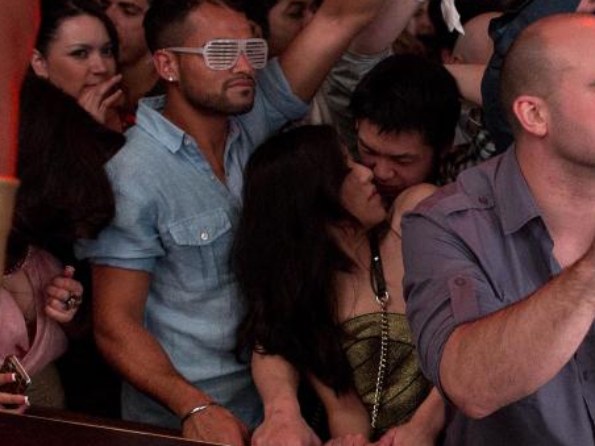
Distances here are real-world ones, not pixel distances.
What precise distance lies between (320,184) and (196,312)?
38 cm

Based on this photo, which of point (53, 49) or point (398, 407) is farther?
point (53, 49)

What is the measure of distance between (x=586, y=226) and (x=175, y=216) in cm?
87

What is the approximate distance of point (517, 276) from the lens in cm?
211

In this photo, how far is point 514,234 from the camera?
213cm

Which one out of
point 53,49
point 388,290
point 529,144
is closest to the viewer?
point 529,144

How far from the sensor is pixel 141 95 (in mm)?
3977

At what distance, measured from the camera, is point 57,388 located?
2.63m

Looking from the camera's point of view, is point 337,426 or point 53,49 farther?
point 53,49

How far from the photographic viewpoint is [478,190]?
85.8 inches

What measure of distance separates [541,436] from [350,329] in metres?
0.59

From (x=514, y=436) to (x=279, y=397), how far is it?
0.57 meters

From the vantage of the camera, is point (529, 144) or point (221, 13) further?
point (221, 13)

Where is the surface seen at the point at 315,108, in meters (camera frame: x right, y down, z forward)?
(0.05, -0.30, 3.45)

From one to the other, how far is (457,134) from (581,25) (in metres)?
1.29

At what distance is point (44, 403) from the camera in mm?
2577

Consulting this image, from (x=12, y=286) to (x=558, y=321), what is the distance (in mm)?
1217

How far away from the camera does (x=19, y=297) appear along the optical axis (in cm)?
255

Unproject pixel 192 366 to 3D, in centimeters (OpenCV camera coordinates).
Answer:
(-21, 29, 271)

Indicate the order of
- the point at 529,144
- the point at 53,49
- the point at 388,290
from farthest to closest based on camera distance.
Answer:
the point at 53,49 → the point at 388,290 → the point at 529,144

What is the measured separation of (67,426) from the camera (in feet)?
5.49

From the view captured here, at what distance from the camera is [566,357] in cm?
174

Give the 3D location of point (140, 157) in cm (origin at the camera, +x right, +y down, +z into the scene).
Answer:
(-32, -13, 270)
